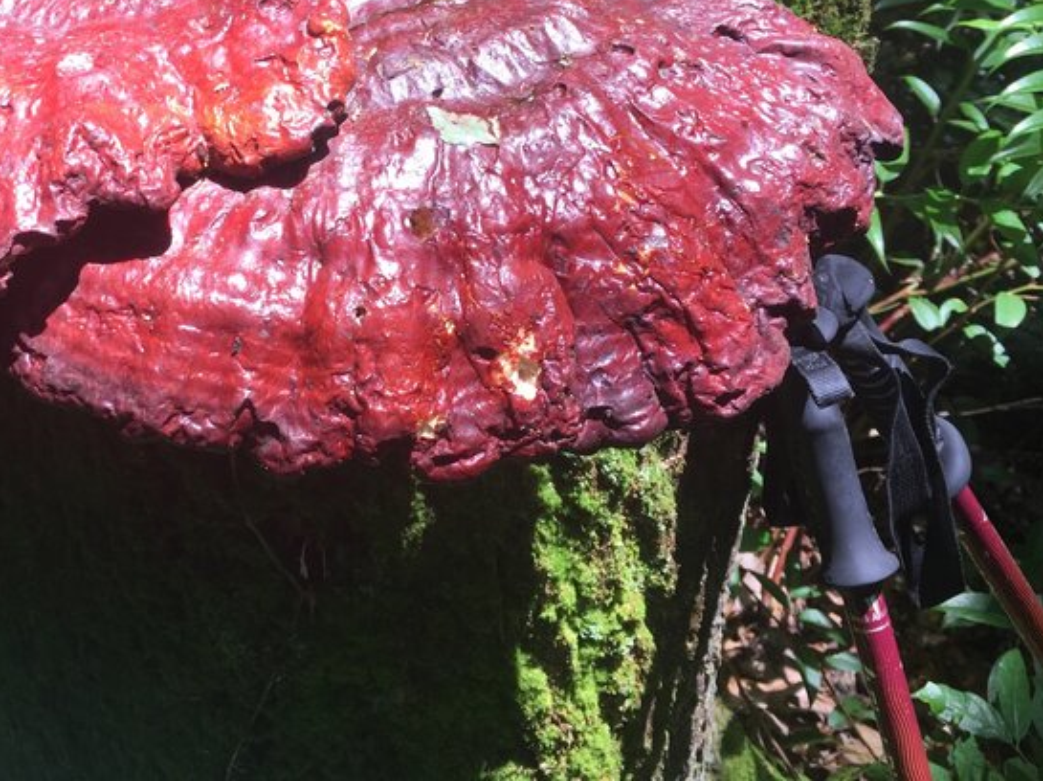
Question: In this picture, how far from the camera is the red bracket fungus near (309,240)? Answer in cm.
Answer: 50.7

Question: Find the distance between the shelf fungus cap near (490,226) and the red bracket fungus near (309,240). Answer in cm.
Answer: 6.8

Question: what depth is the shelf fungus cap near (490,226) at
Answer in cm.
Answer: 50.7

